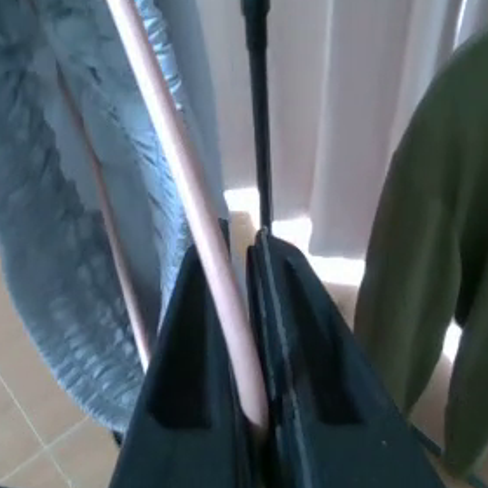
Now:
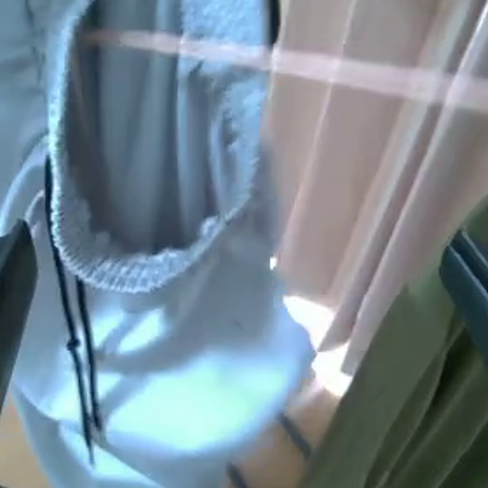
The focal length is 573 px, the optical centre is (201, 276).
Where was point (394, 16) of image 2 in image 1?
out of view
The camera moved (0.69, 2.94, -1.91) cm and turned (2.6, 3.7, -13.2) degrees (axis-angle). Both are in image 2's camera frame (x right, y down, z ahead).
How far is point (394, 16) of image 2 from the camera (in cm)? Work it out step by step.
Same point in image 1: out of view, so can't triangulate
Depth by eye ≈ 78.6 cm
